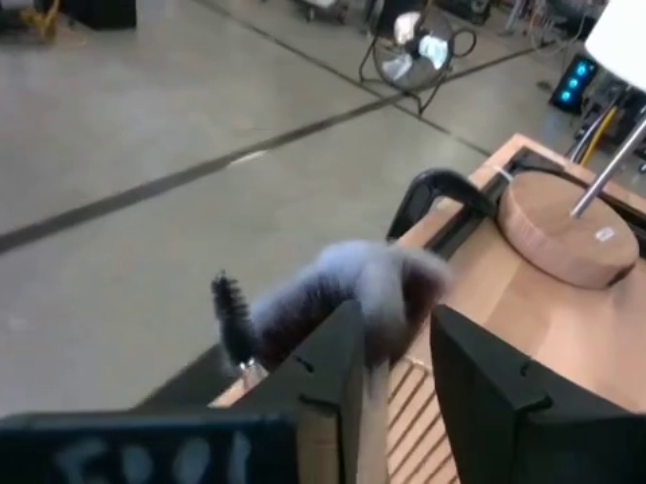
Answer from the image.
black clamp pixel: [434, 195]
